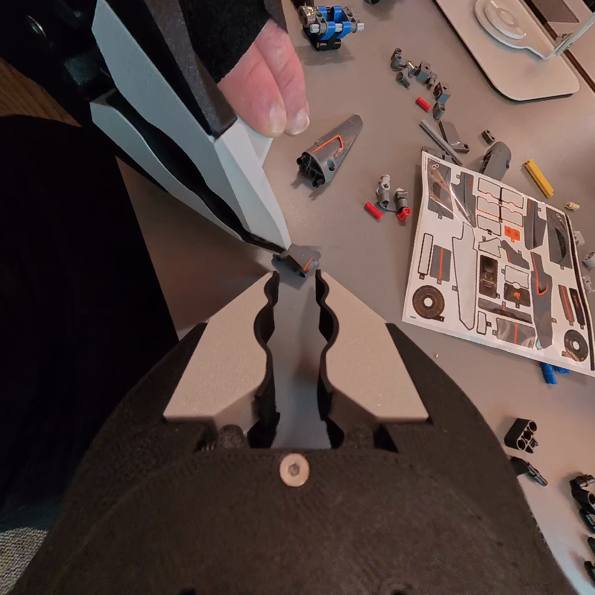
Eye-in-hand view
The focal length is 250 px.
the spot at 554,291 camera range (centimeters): 20.3
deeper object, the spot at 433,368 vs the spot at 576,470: spot at 576,470
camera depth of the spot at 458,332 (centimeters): 17.5
